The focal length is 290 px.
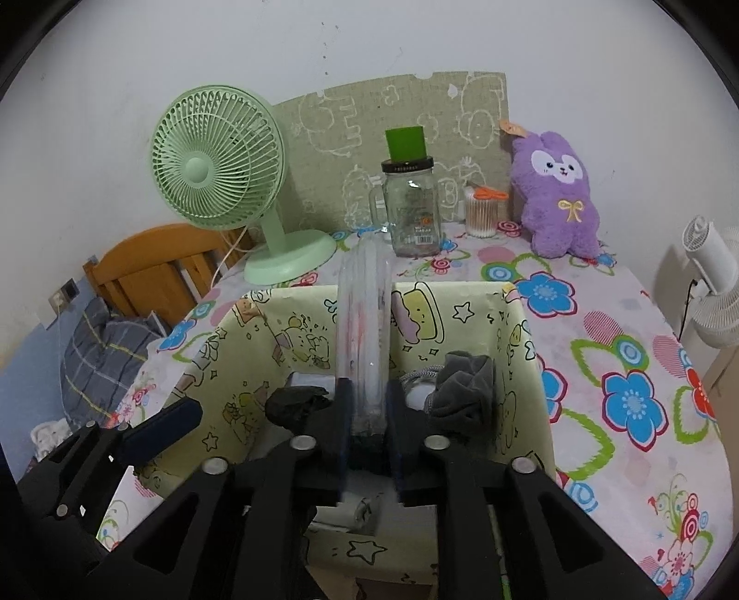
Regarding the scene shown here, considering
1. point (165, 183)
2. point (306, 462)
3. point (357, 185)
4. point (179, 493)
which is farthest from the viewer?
point (357, 185)

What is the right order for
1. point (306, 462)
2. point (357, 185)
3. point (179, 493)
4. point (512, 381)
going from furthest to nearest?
point (357, 185), point (512, 381), point (306, 462), point (179, 493)

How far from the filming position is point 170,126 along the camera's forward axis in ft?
0.784

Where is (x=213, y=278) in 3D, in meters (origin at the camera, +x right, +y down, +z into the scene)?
(-0.393, -0.097, 0.649)

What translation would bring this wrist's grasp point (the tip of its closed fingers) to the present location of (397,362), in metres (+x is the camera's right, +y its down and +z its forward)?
(0.021, -0.003, 0.076)

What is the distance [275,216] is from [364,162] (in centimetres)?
18.3

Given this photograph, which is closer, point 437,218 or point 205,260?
point 437,218

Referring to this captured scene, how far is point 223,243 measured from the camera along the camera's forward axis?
1.855ft

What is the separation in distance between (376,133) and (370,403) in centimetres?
46.1

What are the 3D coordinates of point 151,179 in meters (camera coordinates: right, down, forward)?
(-0.555, -0.353, 0.512)

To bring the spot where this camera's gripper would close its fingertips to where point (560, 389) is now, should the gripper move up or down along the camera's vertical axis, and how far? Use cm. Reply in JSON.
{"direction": "down", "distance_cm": 2.4}

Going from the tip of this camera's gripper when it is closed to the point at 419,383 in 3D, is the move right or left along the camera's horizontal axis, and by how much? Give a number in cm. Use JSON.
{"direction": "right", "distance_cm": 3.6}

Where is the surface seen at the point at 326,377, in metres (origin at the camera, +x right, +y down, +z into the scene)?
(-0.035, 0.052, 0.235)

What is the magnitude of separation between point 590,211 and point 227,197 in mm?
502

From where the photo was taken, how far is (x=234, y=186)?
11.66 inches

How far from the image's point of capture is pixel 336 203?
1.694 feet

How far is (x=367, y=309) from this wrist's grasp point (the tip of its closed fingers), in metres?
0.040

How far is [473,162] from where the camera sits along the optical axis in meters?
0.415

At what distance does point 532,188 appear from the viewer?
0.331 metres

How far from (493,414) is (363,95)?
0.493 meters

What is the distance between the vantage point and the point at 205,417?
0.493 ft

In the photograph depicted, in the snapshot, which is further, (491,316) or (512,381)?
(491,316)

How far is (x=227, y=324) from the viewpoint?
18.3cm

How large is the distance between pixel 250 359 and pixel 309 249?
0.291 meters

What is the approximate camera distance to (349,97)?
1.241 ft

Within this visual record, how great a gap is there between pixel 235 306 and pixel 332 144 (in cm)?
39.2

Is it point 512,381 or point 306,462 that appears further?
point 512,381
